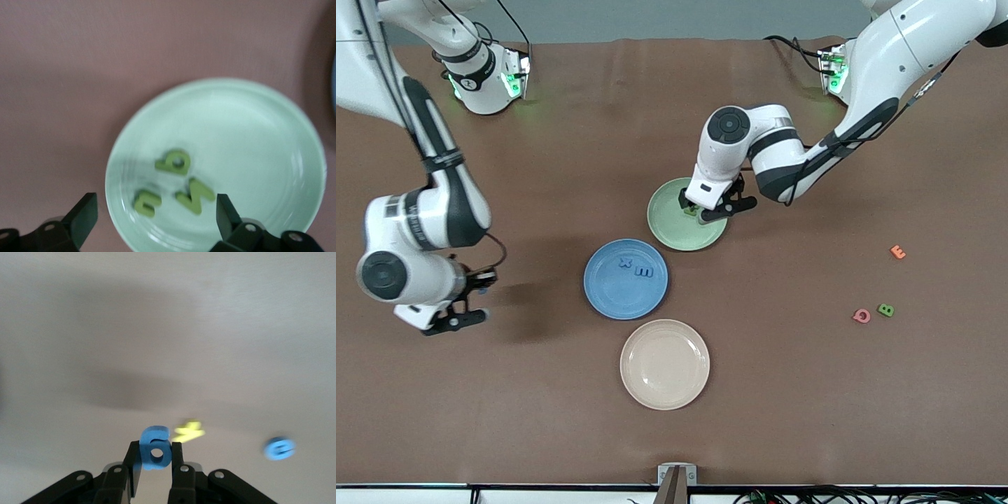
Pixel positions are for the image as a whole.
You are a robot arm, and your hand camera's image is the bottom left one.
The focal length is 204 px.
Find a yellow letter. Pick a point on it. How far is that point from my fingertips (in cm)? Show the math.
Where the fingertips would meet: at (155, 452), depth ≈ 16.4 cm
Yellow letter: at (189, 432), depth ≈ 25.1 cm
Forward = object depth - fingertip depth = 25.1 - 16.4 = 8.7 cm
Right of the fingertips ≈ 3.6 cm
Down from the fingertips ≈ 0.6 cm
Distance = √(forward² + right² + down²) = √(8.7² + 3.6² + 0.6²) = 9.4 cm
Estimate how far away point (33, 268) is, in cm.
19.2
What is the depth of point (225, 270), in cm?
19.3
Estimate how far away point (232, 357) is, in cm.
22.4
